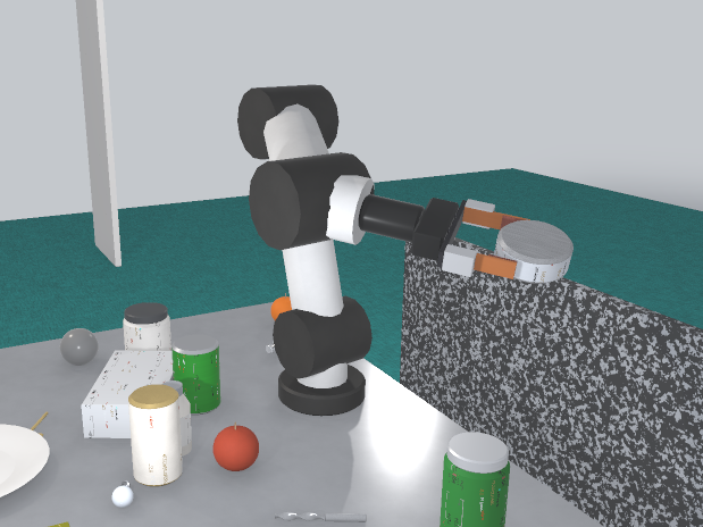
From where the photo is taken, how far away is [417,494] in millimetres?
1021

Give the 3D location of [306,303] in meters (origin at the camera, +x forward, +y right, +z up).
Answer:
(1.204, -0.071, -0.063)

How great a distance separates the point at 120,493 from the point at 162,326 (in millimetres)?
449

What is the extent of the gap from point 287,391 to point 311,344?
0.104 metres

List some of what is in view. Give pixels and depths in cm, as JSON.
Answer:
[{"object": "jar", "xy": [147, 327], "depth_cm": 134.9}, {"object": "can", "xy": [156, 435], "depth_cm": 98.9}]

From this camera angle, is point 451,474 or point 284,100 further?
point 284,100

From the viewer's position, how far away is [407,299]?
1.897 metres

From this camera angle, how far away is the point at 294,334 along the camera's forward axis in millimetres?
1203

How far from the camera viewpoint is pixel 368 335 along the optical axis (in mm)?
1242

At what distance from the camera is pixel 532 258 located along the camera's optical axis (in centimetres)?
87.4

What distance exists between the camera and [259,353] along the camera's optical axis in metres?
1.439

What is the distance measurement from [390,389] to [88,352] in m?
0.536

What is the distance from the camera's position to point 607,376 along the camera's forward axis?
1.383 meters

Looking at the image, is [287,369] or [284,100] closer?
[284,100]

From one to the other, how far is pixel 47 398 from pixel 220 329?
15.55 inches

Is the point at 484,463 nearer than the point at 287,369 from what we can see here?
Yes

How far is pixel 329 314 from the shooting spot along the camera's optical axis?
120.9 centimetres

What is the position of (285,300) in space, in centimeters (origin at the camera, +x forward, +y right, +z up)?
(156.3, -13.4, -7.5)
